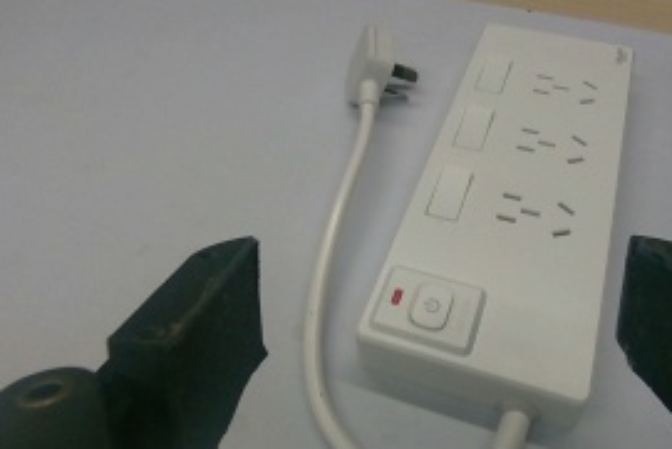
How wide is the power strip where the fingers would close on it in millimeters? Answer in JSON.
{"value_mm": 84}
